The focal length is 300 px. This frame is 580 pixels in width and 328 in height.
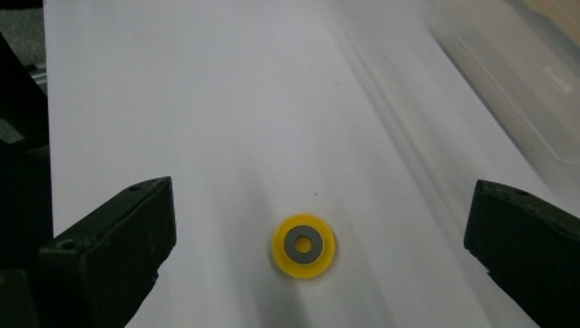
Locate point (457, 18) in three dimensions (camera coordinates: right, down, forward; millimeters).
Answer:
(117, -101, 206)

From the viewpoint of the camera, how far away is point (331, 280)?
138mm

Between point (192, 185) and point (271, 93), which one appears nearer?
point (192, 185)

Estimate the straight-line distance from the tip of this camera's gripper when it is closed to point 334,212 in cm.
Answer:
4.5

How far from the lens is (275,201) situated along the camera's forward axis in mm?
154

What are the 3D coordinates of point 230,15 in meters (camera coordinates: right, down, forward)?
(-0.042, -0.106, 0.213)

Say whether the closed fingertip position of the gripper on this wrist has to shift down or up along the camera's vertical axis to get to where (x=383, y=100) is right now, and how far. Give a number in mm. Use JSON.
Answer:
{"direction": "up", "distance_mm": 45}

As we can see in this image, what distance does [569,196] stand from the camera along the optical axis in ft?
0.497

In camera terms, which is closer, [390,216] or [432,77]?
[390,216]

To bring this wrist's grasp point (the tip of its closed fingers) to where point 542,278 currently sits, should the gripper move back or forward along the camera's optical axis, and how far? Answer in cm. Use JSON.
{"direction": "back", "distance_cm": 5.5}

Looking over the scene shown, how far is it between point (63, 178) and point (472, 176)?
223mm

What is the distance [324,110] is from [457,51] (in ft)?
0.328

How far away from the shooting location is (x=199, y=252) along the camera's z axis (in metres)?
0.145

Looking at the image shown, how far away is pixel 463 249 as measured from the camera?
5.59 inches

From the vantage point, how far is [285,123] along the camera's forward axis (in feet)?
0.570

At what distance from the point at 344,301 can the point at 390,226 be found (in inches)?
1.67

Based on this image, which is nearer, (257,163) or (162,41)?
(257,163)

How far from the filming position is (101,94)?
0.186 meters

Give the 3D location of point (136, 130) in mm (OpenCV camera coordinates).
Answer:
(-91, -20, 175)

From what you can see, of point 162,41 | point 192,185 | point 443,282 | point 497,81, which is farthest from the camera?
point 162,41

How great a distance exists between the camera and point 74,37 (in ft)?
0.682

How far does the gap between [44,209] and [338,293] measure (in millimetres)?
222

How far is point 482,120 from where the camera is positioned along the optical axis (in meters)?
0.171

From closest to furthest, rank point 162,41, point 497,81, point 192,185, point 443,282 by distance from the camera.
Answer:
point 443,282
point 192,185
point 497,81
point 162,41

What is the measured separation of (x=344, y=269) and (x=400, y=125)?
8.8 cm

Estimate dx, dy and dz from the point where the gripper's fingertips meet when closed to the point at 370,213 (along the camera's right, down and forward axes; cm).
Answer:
(3.2, 1.9, 3.8)

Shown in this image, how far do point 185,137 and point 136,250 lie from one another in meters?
0.109
